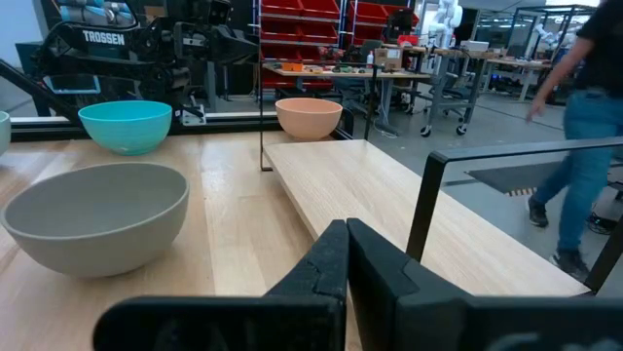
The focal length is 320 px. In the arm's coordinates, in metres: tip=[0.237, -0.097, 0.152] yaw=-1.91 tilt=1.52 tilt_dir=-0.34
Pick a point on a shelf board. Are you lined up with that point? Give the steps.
Shelf board: at (390, 214)
Where the gripper would land if it went straight down: below the image
Error right in the image ≈ 0.083 m
Error up in the image ≈ 0.215 m
Image right, in the arm's axes = (cos(yaw), sin(yaw)) = (cos(-1.91), sin(-1.91)) = (-0.333, -0.943)
Image up, in the arm's axes = (-sin(yaw), cos(yaw)) = (0.943, -0.333)
Move = error right × image right + error up × image up = 0.083 × (-0.333, -0.943) + 0.215 × (0.943, -0.333) = (0.175, -0.150) m
New position = tip + move = (0.237, -0.097) + (0.175, -0.150) = (0.412, -0.247) m
Length of the move = √(0.175² + (-0.150)²) = 0.230 m
Lined up (within 0.02 m)? 0.230 ≥ 0.02, so no
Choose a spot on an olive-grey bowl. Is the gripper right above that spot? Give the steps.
Olive-grey bowl: at (97, 214)
Where the gripper would land if it went straight down: below the image
Error right in the image ≈ -0.239 m
Error up in the image ≈ 0.204 m
Image right, in the arm's axes = (cos(yaw), sin(yaw)) = (cos(-1.91), sin(-1.91)) = (-0.333, -0.943)
Image up, in the arm's axes = (-sin(yaw), cos(yaw)) = (0.943, -0.333)
Move = error right × image right + error up × image up = -0.239 × (-0.333, -0.943) + 0.204 × (0.943, -0.333) = (0.272, 0.157) m
New position = tip + move = (0.237, -0.097) + (0.272, 0.157) = (0.509, 0.060) m
Length of the move = √(0.272² + 0.157²) = 0.314 m
Lined up (within 0.02 m)? 0.314 ≥ 0.02, so no
